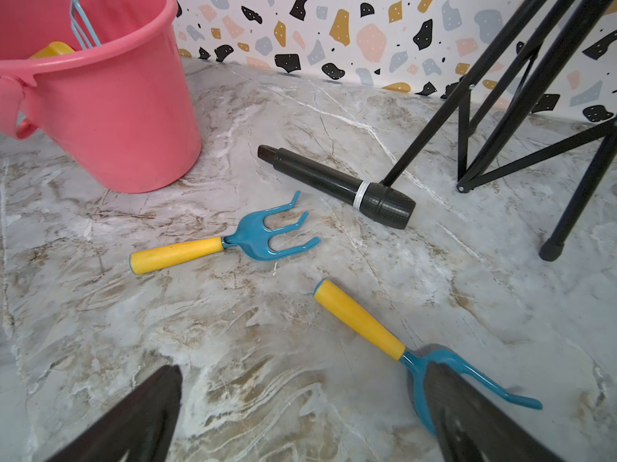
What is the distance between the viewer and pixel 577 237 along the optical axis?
1.124 ft

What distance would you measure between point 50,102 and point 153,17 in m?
0.181

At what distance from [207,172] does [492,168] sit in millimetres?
437

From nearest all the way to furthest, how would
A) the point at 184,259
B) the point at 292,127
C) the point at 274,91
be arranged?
the point at 184,259
the point at 292,127
the point at 274,91

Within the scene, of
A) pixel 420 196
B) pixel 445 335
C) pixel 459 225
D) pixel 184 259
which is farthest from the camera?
pixel 420 196

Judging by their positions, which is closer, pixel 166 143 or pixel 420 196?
pixel 166 143

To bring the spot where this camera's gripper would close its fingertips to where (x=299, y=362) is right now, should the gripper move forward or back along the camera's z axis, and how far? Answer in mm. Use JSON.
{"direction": "forward", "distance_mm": 165}

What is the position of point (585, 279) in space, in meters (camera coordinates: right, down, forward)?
(0.329, 0.054, 0.312)

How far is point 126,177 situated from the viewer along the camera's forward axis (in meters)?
0.333

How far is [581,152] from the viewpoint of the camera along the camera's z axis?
427 mm

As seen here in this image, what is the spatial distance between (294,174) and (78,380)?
0.317 meters

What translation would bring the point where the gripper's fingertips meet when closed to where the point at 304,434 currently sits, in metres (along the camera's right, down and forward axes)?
(-0.003, 0.118, 0.135)

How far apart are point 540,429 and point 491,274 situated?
142mm

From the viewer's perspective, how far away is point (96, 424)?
0.215 feet

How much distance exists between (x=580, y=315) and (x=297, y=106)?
1.575 feet

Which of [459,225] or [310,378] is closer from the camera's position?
[310,378]

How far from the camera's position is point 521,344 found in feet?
0.896

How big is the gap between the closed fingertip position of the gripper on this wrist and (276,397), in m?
0.180

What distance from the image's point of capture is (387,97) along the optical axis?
1.628 ft

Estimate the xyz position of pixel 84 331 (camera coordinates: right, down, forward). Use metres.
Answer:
(-0.236, 0.099, 0.271)

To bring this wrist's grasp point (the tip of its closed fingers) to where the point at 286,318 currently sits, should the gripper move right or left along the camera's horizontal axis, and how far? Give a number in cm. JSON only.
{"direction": "left", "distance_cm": 2.4}

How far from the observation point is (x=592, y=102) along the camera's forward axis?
470mm

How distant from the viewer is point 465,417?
75 mm

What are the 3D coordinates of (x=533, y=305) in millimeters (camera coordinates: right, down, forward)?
(253, 78, 295)

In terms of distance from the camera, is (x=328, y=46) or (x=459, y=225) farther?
(x=328, y=46)

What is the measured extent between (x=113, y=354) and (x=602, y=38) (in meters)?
0.778

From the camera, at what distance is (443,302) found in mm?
295
